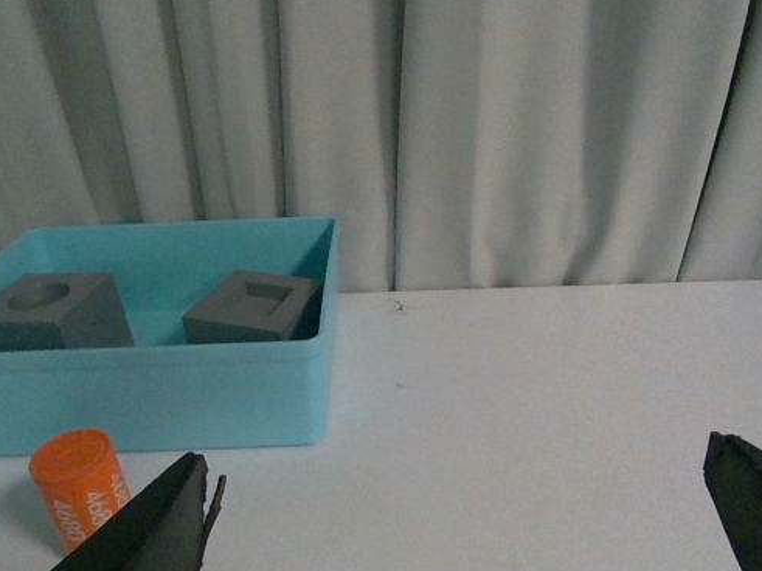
### how far in front of the tool tip is the orange cylinder at column 76, row 474, along the approach
Roughly 7.2 inches

### How far sideways must you move the gripper to be aligned with the orange cylinder at column 76, row 474?
7.2 inches left

